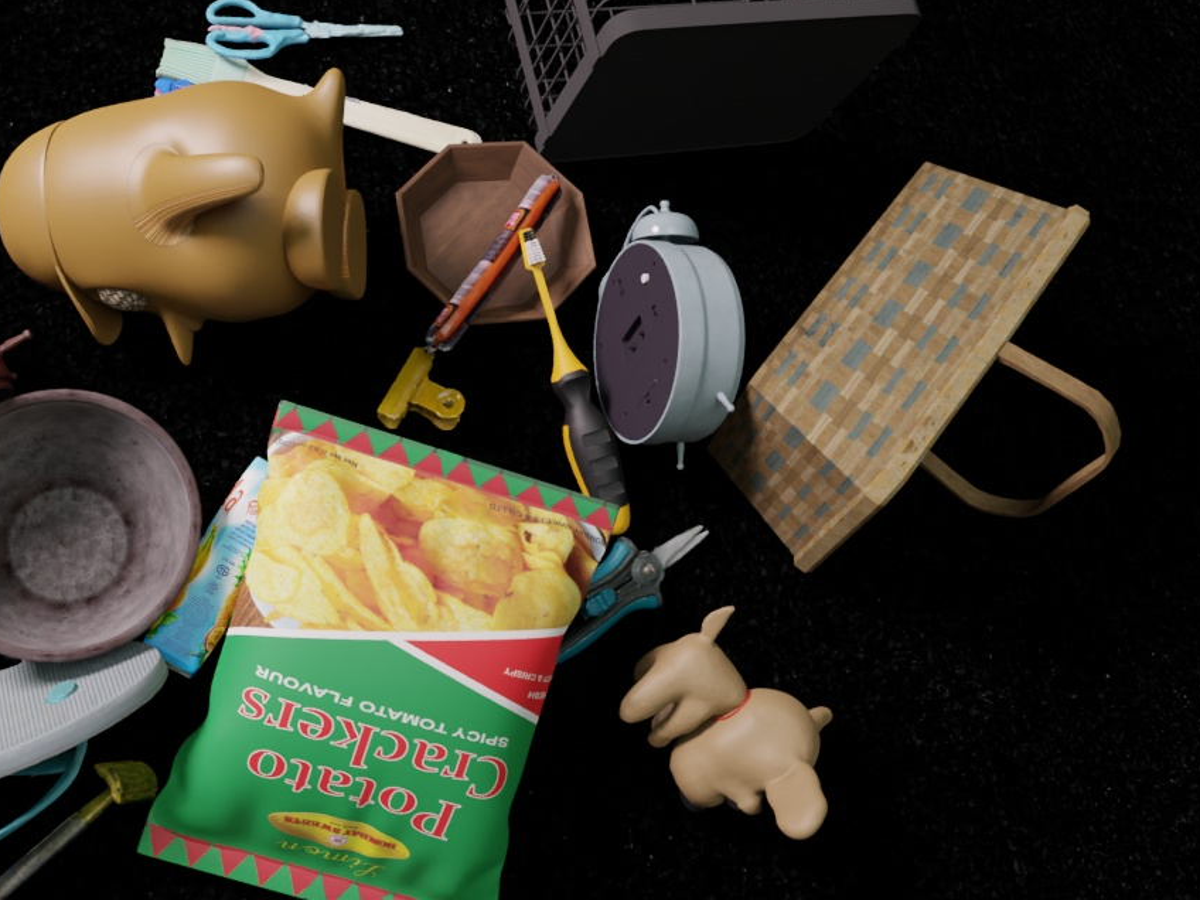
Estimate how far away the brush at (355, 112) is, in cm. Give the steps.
Edge pixels: (159, 62), (478, 136)
Real size across the line of sight ≈ 21.5 cm
Size in pixels = √((478 − 159)² + (136 − 62)²) = 327 px
Focal length ≈ 1300 px
Distance = focal length × real size ÷ size in pixels = 1300 × 21.5 ÷ 327 = 85.5 cm
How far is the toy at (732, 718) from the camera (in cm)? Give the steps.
Edge pixels: (653, 649), (820, 826)
Real size across the line of sight ≈ 14.0 cm
Size in pixels = √((820 − 653)² + (826 − 649)²) = 243 px
Distance = focal length × real size ÷ size in pixels = 1300 × 14.0 ÷ 243 = 74.9 cm
